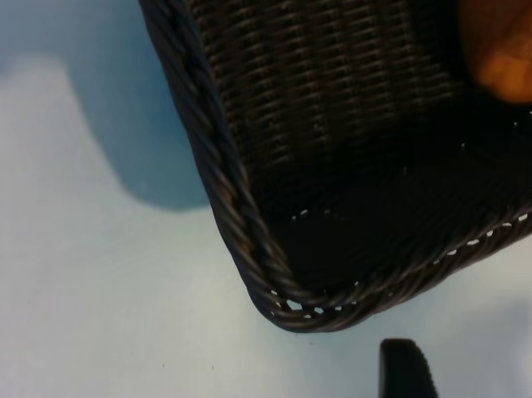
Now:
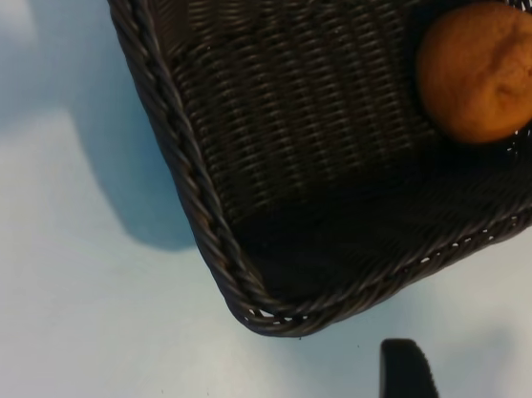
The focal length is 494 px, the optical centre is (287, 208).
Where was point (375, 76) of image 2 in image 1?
[420, 9]
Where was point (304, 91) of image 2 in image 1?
[336, 24]
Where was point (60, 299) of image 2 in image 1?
[45, 265]
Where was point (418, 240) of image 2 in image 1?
[468, 216]
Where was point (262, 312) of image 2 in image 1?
[289, 304]
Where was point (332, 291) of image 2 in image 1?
[371, 278]
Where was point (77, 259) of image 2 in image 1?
[64, 219]
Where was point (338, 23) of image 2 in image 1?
out of view
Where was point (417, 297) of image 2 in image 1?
hidden
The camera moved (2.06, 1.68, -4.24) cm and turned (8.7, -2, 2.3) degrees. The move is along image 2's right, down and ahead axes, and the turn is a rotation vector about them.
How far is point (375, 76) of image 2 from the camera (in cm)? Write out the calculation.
In image 1: (420, 9)
Lens distortion: small
Without the rotation = (420, 9) rotated by (-8.7, 2, -2.3) degrees = (425, 85)
Disparity in x = 425 - 375 = 50 px
Pixels from centre = 425 - 287 = 138 px
Depth = (focal length * move right - pixels from centre * move ahead) / disparity = (494 * 2.06 - 138 * (-4.24)) / 50 = (1017.64 - (-585.12)) / 50 = 1602.76 / 50 = 32.1 cm
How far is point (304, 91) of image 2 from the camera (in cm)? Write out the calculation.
In image 1: (336, 24)
Lens distortion: small
Without the rotation = (336, 24) rotated by (-8.7, 2, -2.3) degrees = (345, 103)
Disparity in x = 345 - 304 = 41 px
Pixels from centre = 345 - 287 = 58 px
Depth = (focal length * move right - pixels from centre * move ahead) / disparity = (494 * 2.06 - 58 * (-4.24)) / 41 = (1017.64 - (-245.92)) / 41 = 1263.56 / 41 = 30.8 cm
